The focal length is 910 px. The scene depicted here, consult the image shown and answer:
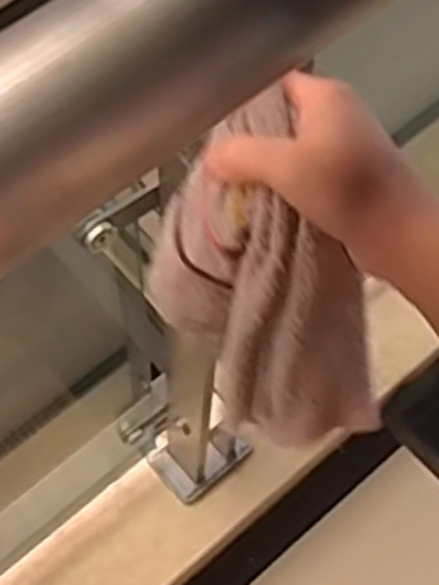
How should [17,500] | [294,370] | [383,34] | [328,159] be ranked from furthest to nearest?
[383,34] → [17,500] → [294,370] → [328,159]

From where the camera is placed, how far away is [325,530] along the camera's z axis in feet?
4.028

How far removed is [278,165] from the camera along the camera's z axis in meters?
0.407

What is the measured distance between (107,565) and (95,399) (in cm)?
23.1

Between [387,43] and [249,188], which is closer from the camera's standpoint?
[249,188]

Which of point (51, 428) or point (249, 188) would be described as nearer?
point (249, 188)

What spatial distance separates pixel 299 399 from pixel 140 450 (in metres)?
0.765

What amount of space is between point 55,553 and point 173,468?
18.5 cm

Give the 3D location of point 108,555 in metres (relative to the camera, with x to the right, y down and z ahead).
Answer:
(-0.144, 0.342, 1.175)

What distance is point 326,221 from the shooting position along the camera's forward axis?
0.402 metres

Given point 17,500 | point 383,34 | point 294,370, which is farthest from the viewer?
point 383,34

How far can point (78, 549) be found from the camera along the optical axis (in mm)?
1167

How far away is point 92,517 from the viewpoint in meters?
1.181

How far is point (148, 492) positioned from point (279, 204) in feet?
2.782

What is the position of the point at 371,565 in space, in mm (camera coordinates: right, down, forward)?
(202, 365, 1204)

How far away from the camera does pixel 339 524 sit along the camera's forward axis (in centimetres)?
122.3

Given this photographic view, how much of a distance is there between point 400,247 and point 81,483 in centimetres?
87.5

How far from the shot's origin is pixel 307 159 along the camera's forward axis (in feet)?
1.314

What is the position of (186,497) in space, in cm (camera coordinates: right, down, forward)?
(-4.4, 27.3, 120.3)

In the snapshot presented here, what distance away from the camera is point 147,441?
3.953ft

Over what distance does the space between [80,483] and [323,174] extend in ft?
2.856

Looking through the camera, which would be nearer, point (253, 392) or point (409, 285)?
point (409, 285)

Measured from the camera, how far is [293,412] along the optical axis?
46.8cm
